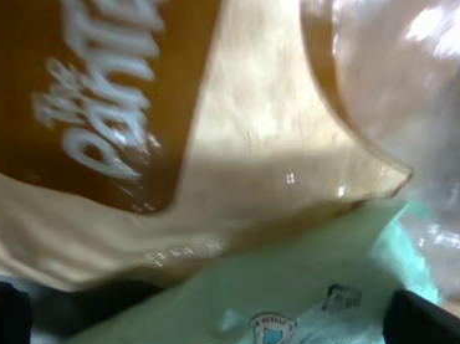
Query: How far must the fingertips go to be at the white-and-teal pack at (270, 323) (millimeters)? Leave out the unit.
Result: 17
